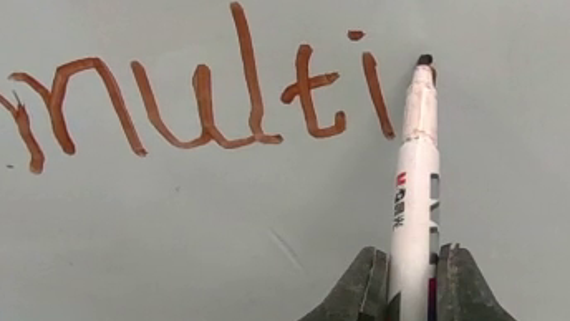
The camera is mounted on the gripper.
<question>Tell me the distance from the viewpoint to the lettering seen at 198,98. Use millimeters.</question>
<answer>Approx. 203 millimetres.</answer>
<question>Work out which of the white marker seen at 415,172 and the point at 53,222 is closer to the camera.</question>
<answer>The white marker seen at 415,172.</answer>
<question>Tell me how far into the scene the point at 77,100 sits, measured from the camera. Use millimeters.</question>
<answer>Approx. 207 millimetres.</answer>
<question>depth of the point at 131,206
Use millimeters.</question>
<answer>Approx. 229 millimetres.</answer>
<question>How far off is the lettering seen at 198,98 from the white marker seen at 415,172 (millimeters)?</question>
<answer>Approx. 72 millimetres.</answer>
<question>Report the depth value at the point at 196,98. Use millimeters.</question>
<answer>Approx. 203 millimetres.</answer>
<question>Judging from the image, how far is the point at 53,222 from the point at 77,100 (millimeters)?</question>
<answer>Approx. 47 millimetres.</answer>
